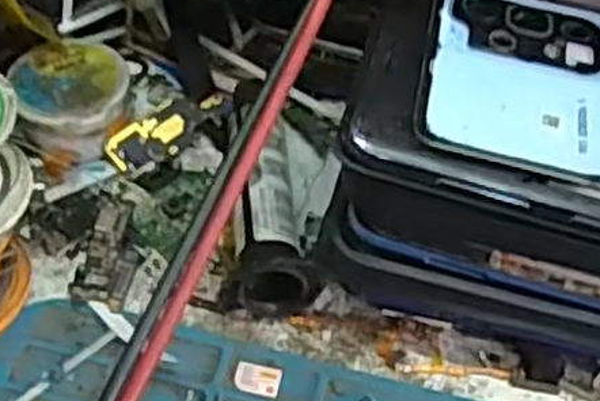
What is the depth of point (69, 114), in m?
0.301
